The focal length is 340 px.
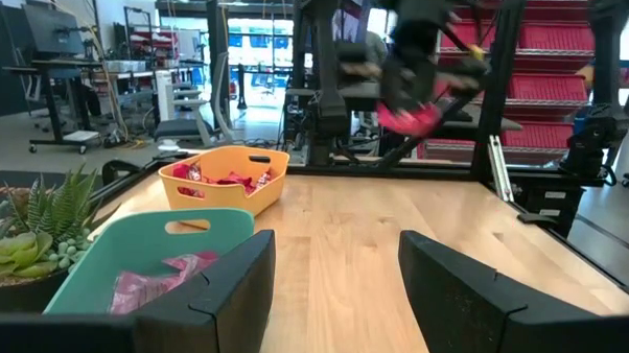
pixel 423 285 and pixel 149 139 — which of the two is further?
pixel 149 139

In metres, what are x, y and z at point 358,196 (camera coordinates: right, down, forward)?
(0.086, 0.040, 0.655)

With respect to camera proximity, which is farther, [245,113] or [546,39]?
[245,113]

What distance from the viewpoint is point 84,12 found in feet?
12.37

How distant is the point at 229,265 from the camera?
74mm

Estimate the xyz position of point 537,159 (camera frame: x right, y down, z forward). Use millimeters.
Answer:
(2141, -165, 3231)

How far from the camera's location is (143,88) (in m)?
4.30

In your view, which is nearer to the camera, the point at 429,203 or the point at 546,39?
the point at 429,203

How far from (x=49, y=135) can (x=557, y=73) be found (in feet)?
17.42

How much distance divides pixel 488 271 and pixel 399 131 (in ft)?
1.16

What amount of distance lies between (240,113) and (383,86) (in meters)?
3.88

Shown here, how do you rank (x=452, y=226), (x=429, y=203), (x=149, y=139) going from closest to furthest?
(x=452, y=226) → (x=429, y=203) → (x=149, y=139)

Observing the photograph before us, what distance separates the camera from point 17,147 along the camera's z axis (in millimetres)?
3562

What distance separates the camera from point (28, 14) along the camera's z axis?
3235mm

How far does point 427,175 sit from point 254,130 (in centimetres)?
288.8

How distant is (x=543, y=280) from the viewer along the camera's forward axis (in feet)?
1.35

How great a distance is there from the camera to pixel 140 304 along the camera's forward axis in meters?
0.30

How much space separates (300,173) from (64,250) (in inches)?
20.21

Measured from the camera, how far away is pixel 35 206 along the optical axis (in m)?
0.32

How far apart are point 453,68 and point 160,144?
346.5 centimetres

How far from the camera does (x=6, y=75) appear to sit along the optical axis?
409.3 cm

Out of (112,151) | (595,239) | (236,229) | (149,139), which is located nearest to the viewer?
(236,229)

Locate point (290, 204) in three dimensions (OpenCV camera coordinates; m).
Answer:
(-0.042, 0.050, 0.608)
